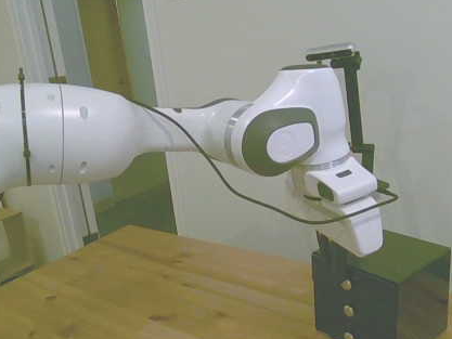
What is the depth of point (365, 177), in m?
0.56
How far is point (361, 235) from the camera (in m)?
0.55
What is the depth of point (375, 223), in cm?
55.1
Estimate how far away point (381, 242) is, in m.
0.56
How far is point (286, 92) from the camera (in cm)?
53.9
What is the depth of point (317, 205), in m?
0.64
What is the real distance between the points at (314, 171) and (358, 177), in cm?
5.6
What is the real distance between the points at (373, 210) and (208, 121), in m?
0.25
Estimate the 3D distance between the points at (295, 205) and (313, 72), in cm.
24.5
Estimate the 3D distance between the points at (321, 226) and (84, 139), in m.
0.39
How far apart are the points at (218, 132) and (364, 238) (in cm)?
23.5
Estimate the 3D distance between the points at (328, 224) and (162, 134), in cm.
27.1
